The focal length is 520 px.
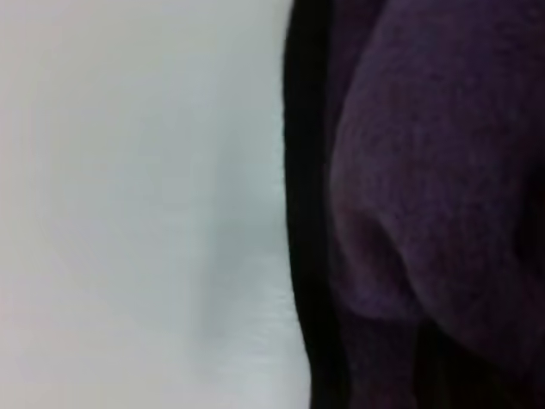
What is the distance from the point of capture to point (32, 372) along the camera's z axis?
15.5 centimetres

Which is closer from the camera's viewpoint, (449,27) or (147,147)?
(449,27)

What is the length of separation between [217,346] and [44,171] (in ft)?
0.215

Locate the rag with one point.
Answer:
[427,170]

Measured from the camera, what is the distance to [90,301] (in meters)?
0.146

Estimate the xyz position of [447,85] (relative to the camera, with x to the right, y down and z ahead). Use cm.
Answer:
(3.4, -2.3, 10.3)

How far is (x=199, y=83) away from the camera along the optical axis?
0.125m

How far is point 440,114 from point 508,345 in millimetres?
49

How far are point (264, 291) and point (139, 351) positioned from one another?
0.041 meters

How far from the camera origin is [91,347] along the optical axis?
150 millimetres

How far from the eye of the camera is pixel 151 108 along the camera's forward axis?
12.8 cm

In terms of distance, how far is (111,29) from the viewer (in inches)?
4.86

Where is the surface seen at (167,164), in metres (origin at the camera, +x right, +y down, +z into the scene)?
(-0.026, -0.010, 0.131)

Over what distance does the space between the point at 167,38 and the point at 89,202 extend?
47 millimetres

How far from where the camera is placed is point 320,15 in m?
0.116

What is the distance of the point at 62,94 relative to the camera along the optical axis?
0.129 metres

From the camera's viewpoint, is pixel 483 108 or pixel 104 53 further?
pixel 104 53
